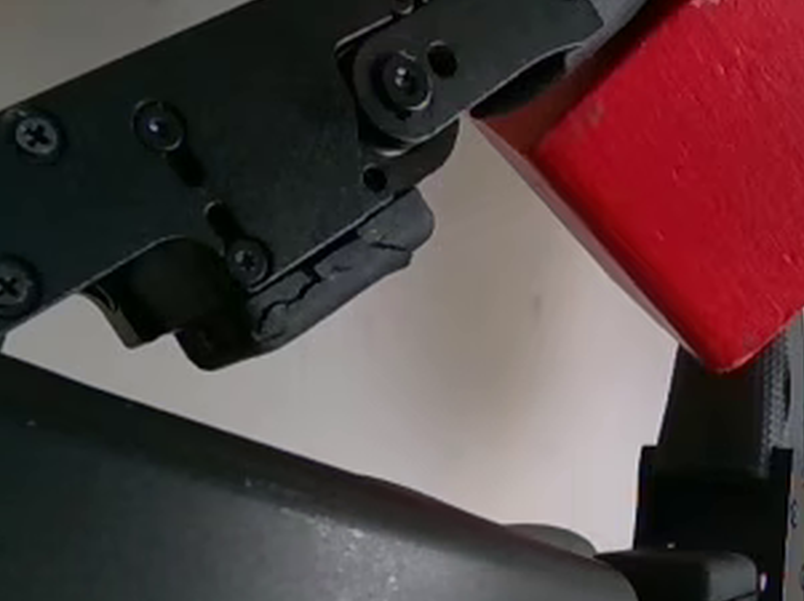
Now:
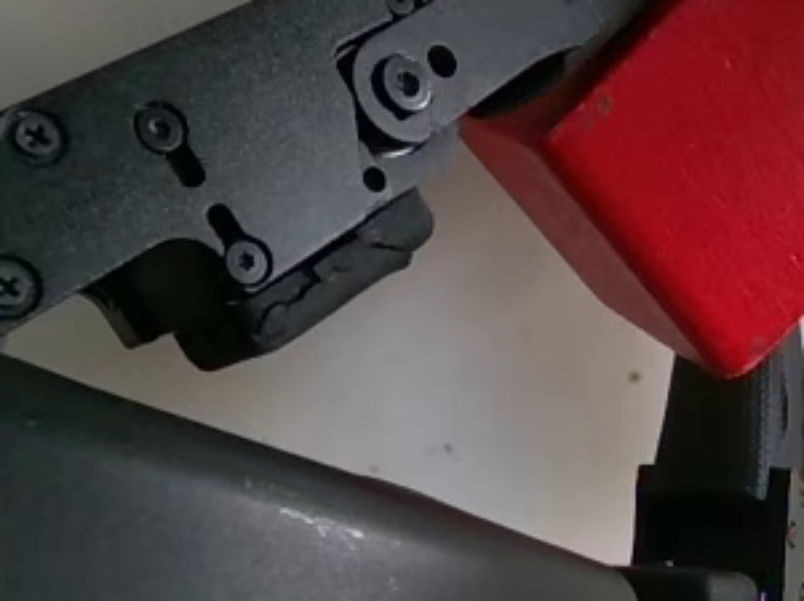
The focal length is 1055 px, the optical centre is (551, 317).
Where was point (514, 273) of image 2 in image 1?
[459, 188]
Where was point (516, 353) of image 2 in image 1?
[445, 257]
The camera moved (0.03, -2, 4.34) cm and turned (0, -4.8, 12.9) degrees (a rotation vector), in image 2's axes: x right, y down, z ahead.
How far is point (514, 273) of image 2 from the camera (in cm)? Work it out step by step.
Same point in image 1: (459, 188)
Lens distortion: small
Without the rotation = (459, 188) rotated by (0, 4.8, -12.9) degrees = (521, 202)
Shift in y = 202 − 273 = -71 px
Pixels from centre = 202 − 317 = -115 px
Depth = (focal length × move down − pixels from centre × move ahead) / shift = (1055 × (-2) − (-115) × 4.34) / (-71) = (-2110 − (-499.1)) / (-71) = -1610.9 / (-71) = 22.7 cm
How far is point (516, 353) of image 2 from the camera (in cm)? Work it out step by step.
Same point in image 1: (445, 257)
Lens distortion: small
Without the rotation = (445, 257) rotated by (0, 4.8, -12.9) degrees = (522, 272)
Shift in y = 272 − 353 = -81 px
Pixels from centre = 272 − 317 = -45 px
Depth = (focal length × move down − pixels from centre × move ahead) / shift = (1055 × (-2) − (-45) × 4.34) / (-81) = (-2110 − (-195.3)) / (-81) = -1914.7 / (-81) = 23.6 cm
